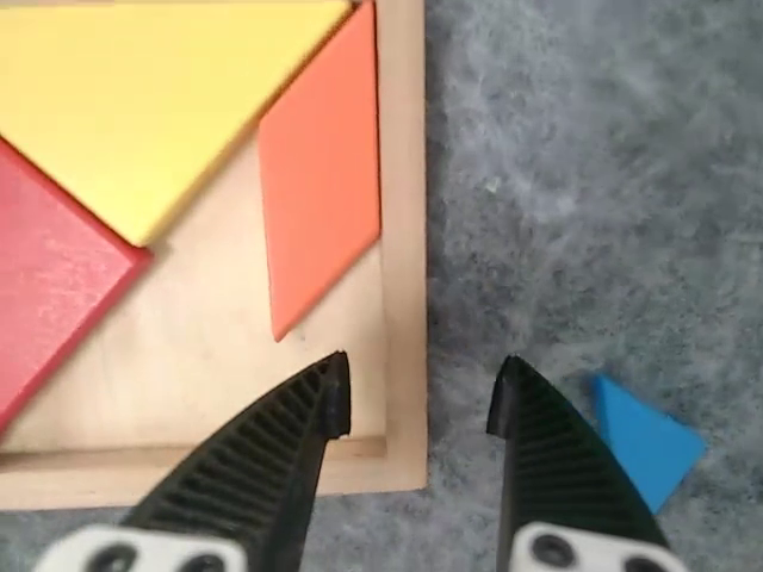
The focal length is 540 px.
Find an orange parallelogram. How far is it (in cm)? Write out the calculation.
Position in the image: (323, 179)
Endpoints: (261, 173), (380, 170)
Size in the image = sqrt((380 - 261)**2 + (173 - 170)**2) = 119 px
Actual size ~ 2.6 cm
Depth = focal length * actual size / size in the image = 540 * 2.6 / 119 = 11.8 cm
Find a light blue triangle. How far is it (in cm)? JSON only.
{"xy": [644, 442], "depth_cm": 13.7}
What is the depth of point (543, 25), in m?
0.122
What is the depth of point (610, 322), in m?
0.137
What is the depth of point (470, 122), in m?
0.124
